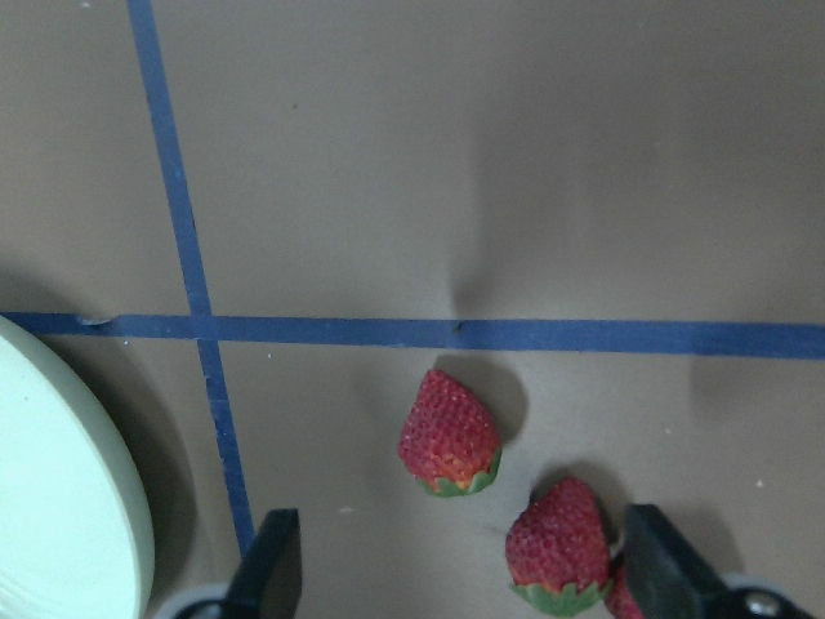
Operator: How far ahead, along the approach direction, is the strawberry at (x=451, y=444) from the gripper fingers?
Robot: 1.9 centimeters
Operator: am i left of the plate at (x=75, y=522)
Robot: Nope
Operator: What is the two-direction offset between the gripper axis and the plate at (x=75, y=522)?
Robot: Left 17.2 centimeters; down 5.3 centimeters
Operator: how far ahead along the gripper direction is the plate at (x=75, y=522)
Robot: 11.2 centimeters
